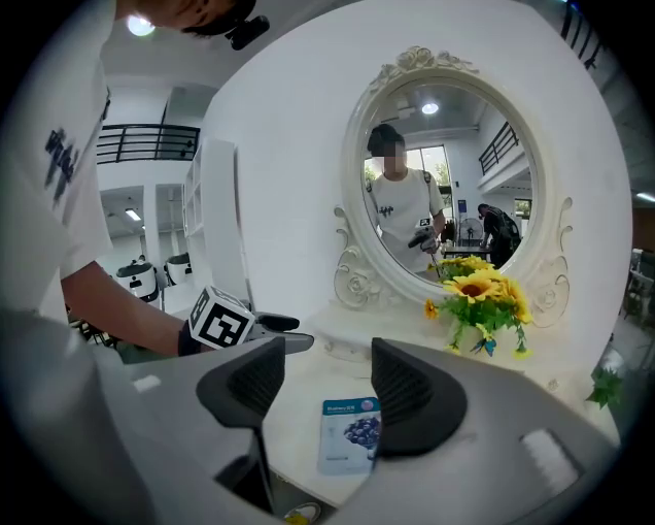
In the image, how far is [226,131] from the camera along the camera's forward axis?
1040mm

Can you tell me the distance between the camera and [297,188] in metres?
0.628

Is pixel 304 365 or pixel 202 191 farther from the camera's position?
pixel 202 191

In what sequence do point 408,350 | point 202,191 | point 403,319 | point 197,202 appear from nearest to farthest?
1. point 408,350
2. point 403,319
3. point 202,191
4. point 197,202

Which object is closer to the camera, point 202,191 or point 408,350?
point 408,350

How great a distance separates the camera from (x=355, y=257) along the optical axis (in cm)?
43.4

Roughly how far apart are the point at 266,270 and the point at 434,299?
879mm

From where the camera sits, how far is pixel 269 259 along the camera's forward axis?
0.882 meters

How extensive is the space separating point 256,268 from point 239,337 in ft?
2.975

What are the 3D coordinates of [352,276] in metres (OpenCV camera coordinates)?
(0.074, 0.042, 0.449)

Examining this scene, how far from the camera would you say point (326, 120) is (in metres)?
0.435

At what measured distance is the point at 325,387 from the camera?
1.001ft

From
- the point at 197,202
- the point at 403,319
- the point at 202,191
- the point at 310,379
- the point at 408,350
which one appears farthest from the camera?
the point at 197,202

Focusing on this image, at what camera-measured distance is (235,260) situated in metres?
1.068

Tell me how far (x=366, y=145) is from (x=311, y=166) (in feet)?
0.826

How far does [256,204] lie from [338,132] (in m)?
0.638

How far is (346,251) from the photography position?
17.68 inches

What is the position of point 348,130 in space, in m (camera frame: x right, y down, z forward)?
(0.060, -0.370, 0.357)

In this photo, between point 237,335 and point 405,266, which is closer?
point 237,335

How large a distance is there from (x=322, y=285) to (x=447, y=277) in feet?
1.513

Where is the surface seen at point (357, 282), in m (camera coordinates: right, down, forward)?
(0.086, 0.056, 0.435)

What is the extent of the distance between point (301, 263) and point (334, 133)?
54.1 cm

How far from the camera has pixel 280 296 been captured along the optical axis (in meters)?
0.885
